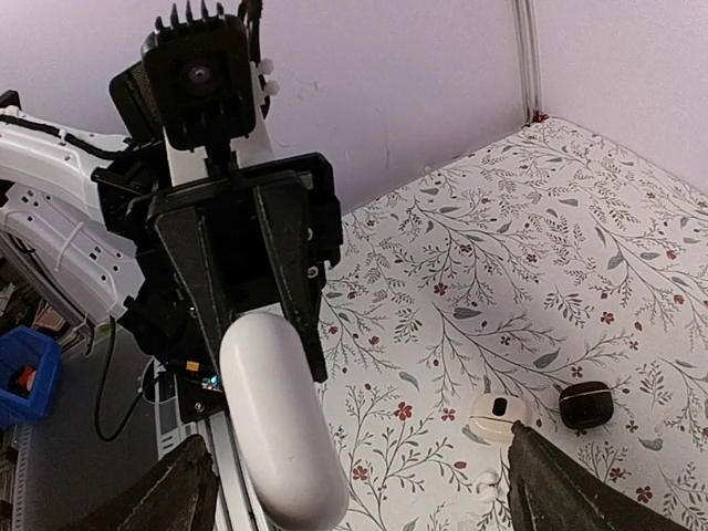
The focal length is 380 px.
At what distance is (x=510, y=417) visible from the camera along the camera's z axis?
30.1 centimetres

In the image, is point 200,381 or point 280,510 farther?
point 200,381

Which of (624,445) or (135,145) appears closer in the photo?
(135,145)

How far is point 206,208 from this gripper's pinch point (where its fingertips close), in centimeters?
11.3

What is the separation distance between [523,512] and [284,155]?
0.602 metres

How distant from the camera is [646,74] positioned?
42.3cm

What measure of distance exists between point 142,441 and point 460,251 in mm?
502

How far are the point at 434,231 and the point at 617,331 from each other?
288 millimetres

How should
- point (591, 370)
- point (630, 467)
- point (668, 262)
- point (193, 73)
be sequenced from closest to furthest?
point (193, 73) → point (630, 467) → point (591, 370) → point (668, 262)

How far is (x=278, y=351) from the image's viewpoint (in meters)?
0.097

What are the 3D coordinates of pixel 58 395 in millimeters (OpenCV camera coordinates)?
(-546, 242, 513)

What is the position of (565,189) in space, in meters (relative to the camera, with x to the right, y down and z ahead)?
(0.325, -0.114, 0.514)

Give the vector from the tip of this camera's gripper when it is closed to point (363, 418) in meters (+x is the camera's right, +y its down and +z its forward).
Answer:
(0.007, 0.108, 0.274)

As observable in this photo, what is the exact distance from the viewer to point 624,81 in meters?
0.472

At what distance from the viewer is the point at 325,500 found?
0.081 meters

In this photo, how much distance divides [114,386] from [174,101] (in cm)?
55.7

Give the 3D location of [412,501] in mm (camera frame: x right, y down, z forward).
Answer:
(51, 215, 293)

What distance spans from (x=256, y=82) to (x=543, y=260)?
16.48 inches

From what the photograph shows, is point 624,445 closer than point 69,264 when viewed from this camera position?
Yes

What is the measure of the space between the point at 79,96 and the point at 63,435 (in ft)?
1.744

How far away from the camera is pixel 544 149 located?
60.0cm

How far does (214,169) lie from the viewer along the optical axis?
0.162 meters

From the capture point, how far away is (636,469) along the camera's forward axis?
9.40 inches

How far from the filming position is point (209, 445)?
1.272 ft

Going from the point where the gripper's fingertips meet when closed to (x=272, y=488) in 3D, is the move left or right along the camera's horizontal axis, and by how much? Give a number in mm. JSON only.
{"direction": "left", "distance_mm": 22}

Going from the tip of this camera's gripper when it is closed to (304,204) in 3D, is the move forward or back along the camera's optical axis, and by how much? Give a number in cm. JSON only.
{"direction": "forward", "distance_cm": 5.5}

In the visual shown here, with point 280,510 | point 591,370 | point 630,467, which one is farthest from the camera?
point 591,370
